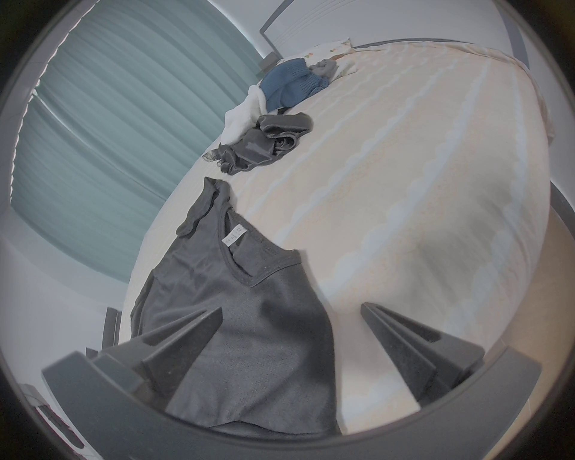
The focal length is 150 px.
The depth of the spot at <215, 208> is 29 centimetres.
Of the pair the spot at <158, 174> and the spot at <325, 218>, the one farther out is the spot at <158, 174>.
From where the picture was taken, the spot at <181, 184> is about 94 centimetres away.
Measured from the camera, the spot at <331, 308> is 10 centimetres away.
